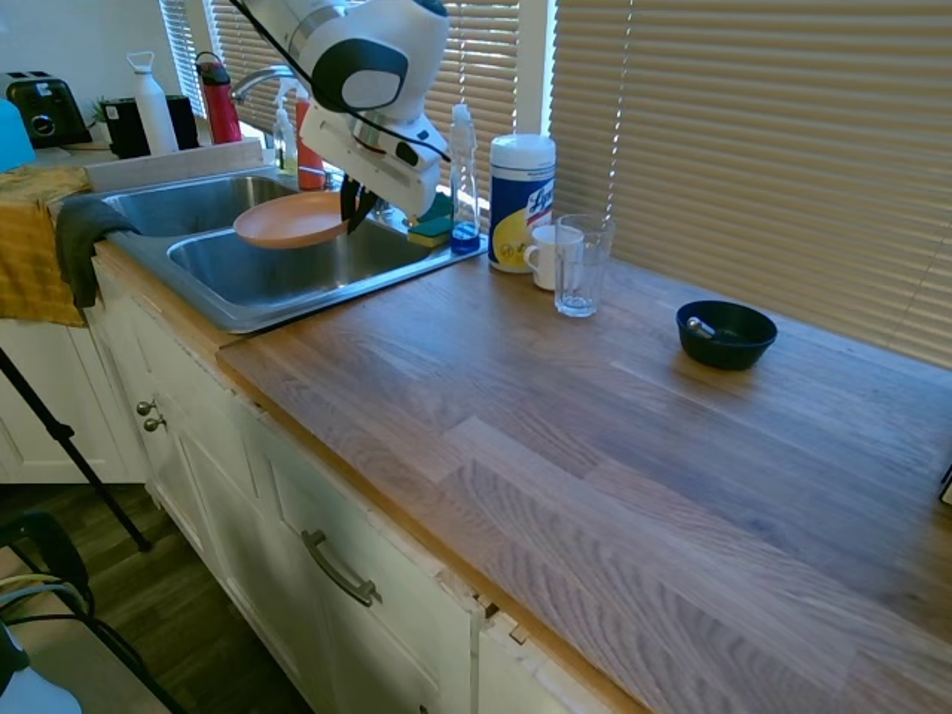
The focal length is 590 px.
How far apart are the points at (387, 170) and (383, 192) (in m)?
0.033
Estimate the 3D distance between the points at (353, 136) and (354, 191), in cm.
7.9
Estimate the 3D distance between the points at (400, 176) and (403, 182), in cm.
0.8
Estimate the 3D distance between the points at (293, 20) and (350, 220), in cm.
29.3
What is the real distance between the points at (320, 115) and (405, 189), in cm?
14.0
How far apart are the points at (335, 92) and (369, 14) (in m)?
0.080
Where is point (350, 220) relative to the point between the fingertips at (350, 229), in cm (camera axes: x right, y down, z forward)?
0.5, -0.7, -2.5
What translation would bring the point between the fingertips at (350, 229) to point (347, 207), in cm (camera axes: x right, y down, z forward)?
0.4, -2.3, -3.7
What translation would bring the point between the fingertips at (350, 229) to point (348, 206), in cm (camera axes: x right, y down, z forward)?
0.6, -2.5, -4.0
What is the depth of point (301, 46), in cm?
57.2
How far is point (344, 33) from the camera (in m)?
0.558
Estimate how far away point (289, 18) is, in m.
0.578
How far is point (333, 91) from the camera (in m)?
0.588
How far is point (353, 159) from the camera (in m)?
0.761
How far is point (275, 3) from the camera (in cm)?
58.6
